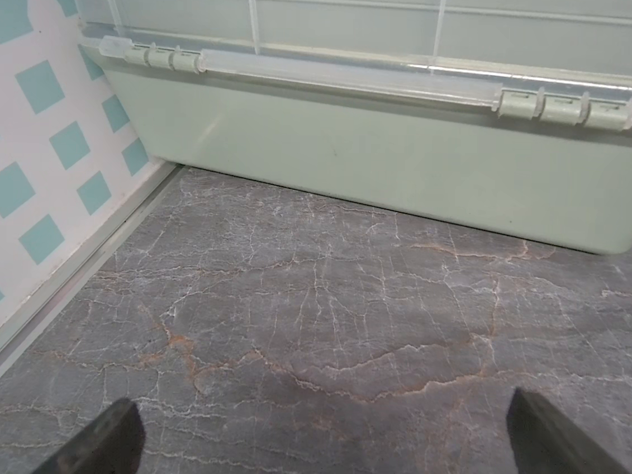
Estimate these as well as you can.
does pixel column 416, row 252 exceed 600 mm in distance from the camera no
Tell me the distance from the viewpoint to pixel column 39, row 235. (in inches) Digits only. 12.4
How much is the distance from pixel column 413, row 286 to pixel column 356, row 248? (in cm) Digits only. 4.8
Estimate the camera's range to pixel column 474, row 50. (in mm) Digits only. 182
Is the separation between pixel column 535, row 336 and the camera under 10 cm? no
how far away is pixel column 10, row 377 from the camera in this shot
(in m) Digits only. 0.221
